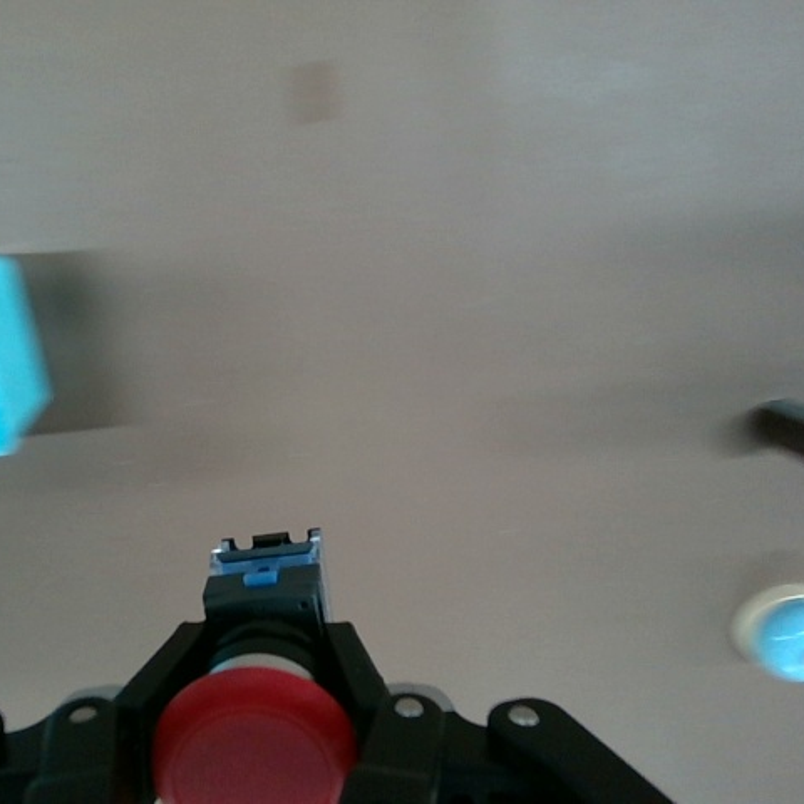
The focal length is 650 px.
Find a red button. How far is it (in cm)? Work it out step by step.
Pixel: (257, 736)
Endpoints: (154, 736), (354, 736)
Apparent size = 354 − 154 = 200 px
Actual size ≈ 3.6 cm
Depth = focal length × actual size ÷ apparent size = 650 × 3.6 ÷ 200 = 11.7 cm
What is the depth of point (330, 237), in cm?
37.5
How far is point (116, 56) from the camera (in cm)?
34.6
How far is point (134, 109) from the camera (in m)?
0.35
